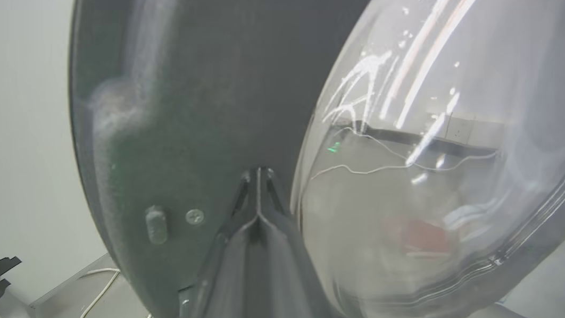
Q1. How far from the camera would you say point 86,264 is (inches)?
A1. approximately 32.7 inches

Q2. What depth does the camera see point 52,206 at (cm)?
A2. approximately 68.8 centimetres

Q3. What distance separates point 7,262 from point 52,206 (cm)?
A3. approximately 19.2 centimetres

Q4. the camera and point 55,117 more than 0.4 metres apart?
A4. yes

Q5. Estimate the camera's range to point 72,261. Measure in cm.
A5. approximately 78.7 centimetres

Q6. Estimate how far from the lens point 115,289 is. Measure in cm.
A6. approximately 84.9 centimetres

